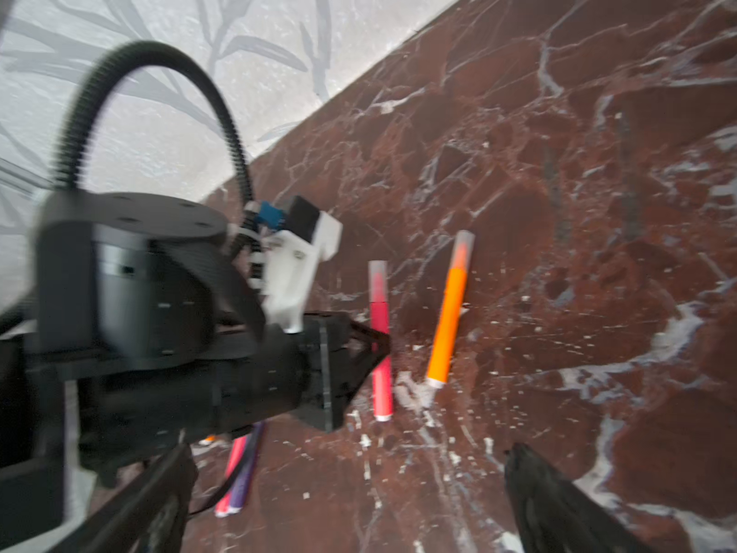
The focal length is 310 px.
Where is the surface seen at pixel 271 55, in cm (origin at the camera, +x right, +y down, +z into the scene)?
(-15.9, -33.5, 49.6)

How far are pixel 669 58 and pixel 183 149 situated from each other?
71.3 centimetres

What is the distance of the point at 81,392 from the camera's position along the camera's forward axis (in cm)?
12.0

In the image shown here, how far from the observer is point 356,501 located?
0.898 feet

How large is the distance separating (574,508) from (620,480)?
182 millimetres

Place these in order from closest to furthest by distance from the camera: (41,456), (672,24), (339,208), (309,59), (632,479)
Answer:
(41,456) → (632,479) → (672,24) → (339,208) → (309,59)

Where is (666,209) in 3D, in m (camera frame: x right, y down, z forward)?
(0.207, -0.044, 0.235)

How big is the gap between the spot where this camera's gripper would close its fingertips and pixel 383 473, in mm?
209

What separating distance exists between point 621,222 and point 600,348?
0.090 meters

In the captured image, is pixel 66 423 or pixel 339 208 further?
pixel 339 208

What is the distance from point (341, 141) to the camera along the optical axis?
46.7cm

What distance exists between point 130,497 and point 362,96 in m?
0.512

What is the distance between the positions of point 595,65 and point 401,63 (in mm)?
245

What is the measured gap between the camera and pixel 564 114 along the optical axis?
29.9 cm

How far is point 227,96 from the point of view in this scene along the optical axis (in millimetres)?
537

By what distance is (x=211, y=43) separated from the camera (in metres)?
0.470

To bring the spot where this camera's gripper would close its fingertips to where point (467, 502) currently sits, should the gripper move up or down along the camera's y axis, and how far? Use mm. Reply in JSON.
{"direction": "down", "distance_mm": 104}

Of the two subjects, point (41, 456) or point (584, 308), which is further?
point (584, 308)

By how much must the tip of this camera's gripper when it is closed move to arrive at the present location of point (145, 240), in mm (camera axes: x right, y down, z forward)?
(-73, -63, 14)

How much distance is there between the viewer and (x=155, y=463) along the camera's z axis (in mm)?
79

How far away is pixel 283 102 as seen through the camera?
1.839 ft

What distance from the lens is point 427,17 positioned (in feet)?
1.502

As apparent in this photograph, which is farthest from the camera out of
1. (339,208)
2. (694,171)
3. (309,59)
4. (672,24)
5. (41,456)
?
(309,59)

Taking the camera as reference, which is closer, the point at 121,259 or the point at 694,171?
the point at 121,259

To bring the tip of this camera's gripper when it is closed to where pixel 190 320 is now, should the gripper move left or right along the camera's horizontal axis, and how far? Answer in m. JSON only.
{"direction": "left", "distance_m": 0.069}

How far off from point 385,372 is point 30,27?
671mm

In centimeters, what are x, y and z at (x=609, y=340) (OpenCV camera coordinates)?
(16.3, 4.1, 22.5)
